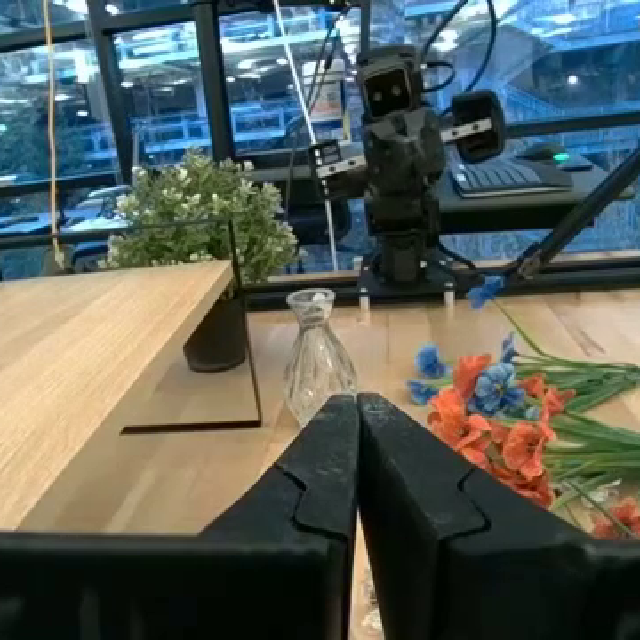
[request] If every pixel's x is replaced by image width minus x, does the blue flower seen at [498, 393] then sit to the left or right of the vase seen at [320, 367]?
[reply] Left
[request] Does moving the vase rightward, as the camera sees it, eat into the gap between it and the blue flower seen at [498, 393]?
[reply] Yes
